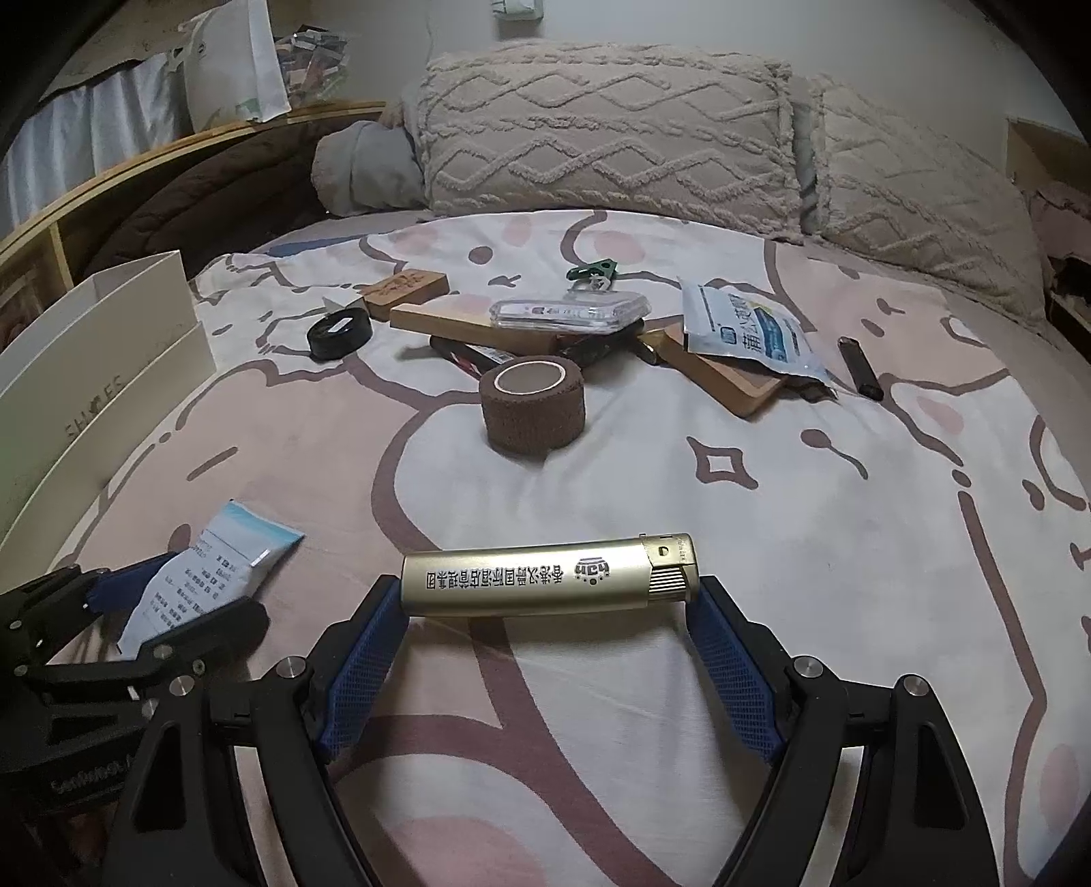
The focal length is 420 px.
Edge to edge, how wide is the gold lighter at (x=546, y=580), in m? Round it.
0.02m.
